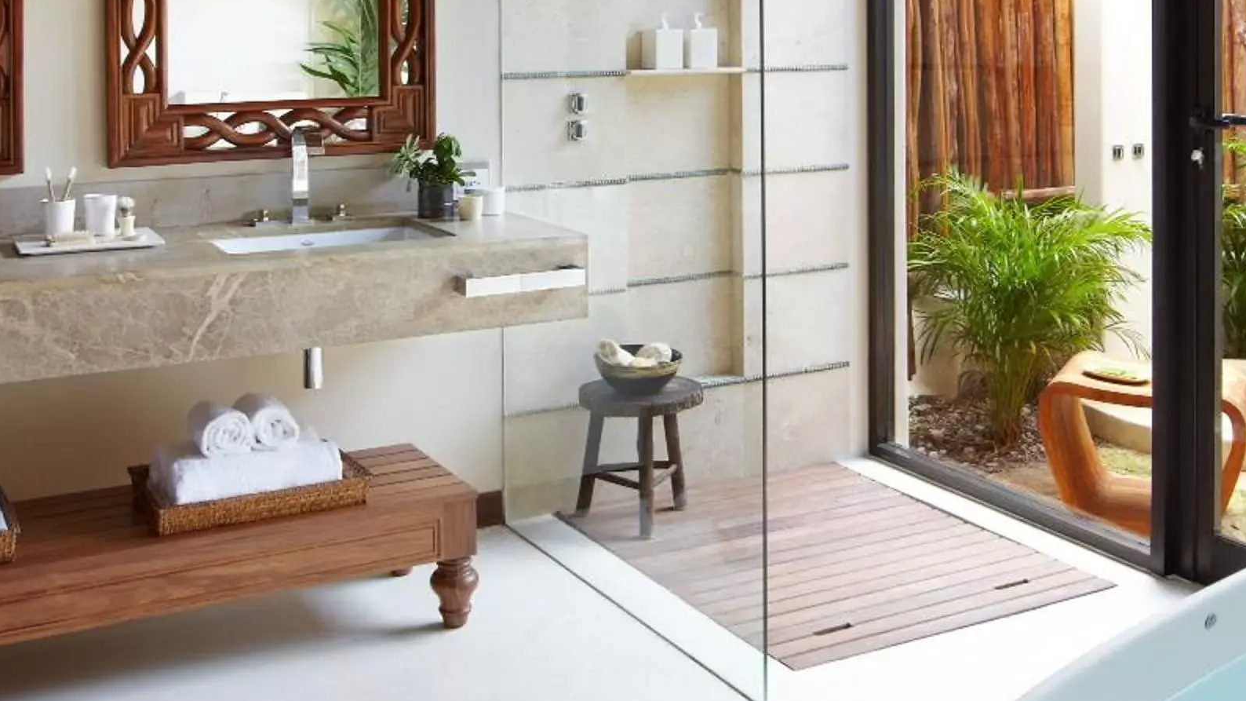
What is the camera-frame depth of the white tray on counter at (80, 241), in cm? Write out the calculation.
Opposite edges: (13, 247), (161, 235)
Real span across the view ≈ 32.0 cm
Span in pixels = sqrt((161 - 13)^2 + (247 - 235)^2) = 148 px
Focal length ≈ 1620 px
Distance = focal length * real span / span in pixels = 1620 * 32.0 / 148 = 350.3 cm
